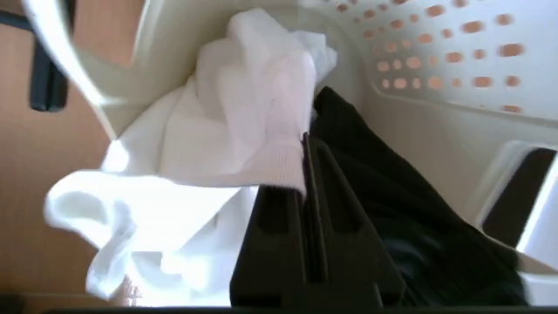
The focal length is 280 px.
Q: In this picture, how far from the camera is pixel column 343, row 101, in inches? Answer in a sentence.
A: From where the picture was taken, pixel column 343, row 101 is about 16.6 in away.
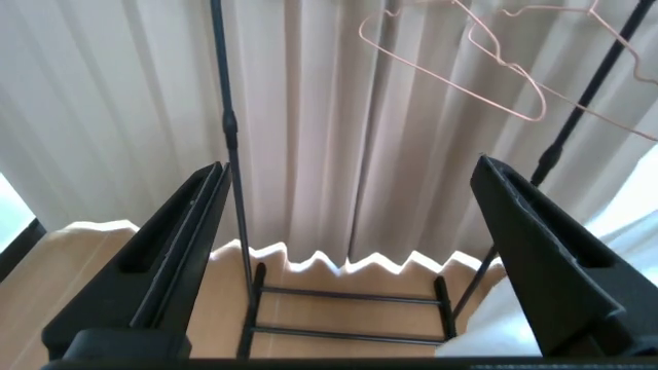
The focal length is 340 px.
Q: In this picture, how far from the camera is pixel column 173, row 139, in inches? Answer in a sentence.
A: From where the picture was taken, pixel column 173, row 139 is about 42.7 in away.
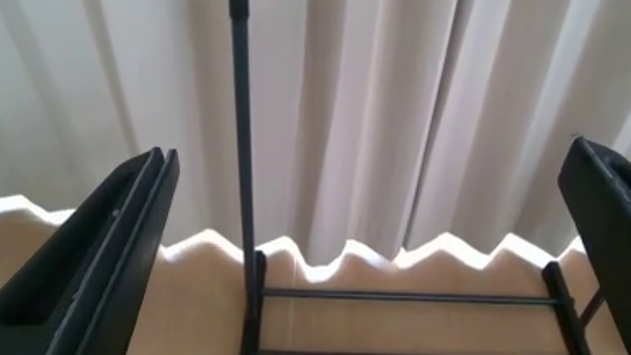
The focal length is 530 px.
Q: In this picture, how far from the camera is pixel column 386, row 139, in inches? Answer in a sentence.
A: From where the picture was taken, pixel column 386, row 139 is about 46.0 in away.
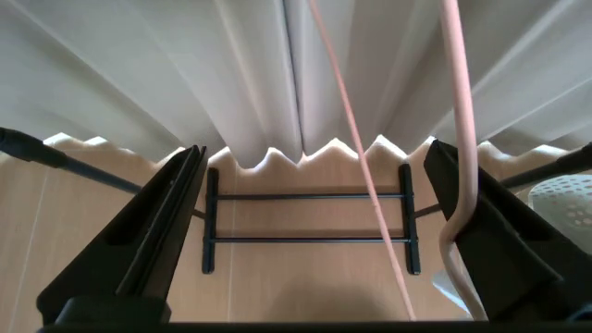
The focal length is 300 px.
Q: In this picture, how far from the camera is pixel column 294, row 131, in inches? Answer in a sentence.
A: From where the picture was taken, pixel column 294, row 131 is about 35.0 in away.
